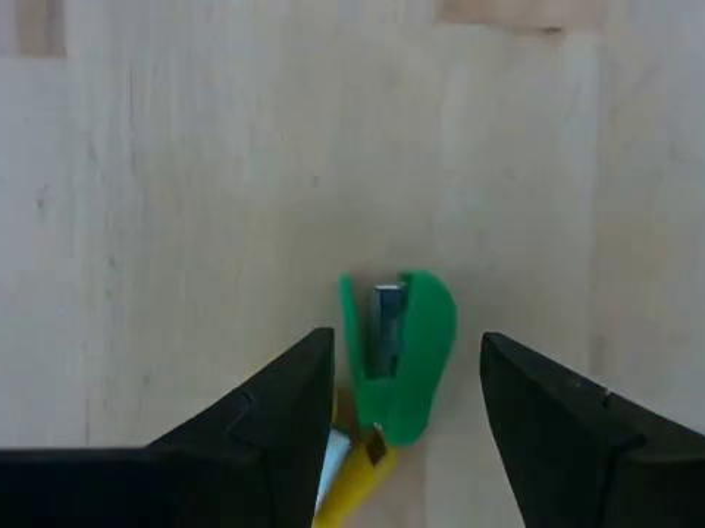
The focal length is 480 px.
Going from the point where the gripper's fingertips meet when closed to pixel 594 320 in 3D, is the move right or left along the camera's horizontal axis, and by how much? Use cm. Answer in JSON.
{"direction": "right", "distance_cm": 5.3}

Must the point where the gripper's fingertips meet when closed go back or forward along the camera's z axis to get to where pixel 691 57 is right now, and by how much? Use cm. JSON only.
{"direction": "forward", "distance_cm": 2.0}

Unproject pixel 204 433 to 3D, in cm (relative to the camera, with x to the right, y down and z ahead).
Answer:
(-1.9, 2.2, 6.2)

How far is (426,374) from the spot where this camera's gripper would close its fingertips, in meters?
0.01

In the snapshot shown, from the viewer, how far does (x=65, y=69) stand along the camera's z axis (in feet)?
0.40

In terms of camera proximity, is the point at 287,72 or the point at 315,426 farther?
the point at 287,72

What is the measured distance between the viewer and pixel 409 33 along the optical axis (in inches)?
4.92

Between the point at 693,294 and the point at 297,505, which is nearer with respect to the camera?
the point at 297,505

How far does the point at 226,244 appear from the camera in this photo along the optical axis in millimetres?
122

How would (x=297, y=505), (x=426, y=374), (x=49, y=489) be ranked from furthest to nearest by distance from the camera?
1. (x=426, y=374)
2. (x=297, y=505)
3. (x=49, y=489)

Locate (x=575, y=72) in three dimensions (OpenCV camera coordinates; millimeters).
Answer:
(61, -52, 127)

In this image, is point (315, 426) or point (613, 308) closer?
point (315, 426)

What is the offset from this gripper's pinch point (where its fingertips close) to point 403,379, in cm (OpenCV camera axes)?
(-0.1, 0.8, 0.7)

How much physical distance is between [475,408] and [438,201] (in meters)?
0.06

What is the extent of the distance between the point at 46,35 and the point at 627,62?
152 mm

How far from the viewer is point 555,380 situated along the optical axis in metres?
0.08

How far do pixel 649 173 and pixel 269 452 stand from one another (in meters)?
0.12

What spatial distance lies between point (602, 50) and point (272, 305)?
113mm

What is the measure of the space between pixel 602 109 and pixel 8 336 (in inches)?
6.53

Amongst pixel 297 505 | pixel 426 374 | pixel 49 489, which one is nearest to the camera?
pixel 49 489

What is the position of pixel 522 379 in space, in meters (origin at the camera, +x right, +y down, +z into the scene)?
(0.030, 0.020, 0.082)

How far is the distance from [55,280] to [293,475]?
0.282ft

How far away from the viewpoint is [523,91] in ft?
0.41

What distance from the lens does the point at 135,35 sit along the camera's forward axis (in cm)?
12.1

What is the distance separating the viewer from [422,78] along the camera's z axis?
0.12 metres

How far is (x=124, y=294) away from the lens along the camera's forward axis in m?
0.12

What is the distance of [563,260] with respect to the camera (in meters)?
0.13
